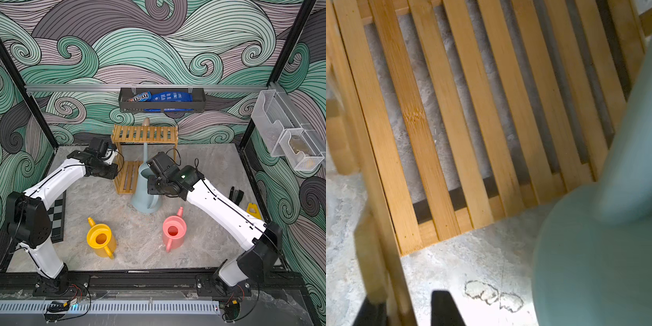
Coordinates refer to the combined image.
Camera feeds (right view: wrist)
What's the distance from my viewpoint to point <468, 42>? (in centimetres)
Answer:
24.2 cm
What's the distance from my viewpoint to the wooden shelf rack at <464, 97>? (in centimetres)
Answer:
25.1 cm
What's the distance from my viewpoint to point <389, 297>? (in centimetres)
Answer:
7.8 cm
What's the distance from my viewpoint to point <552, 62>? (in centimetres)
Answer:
28.6 cm
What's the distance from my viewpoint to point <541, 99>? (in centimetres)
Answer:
26.9 cm
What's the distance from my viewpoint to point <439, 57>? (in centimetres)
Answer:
23.2 cm
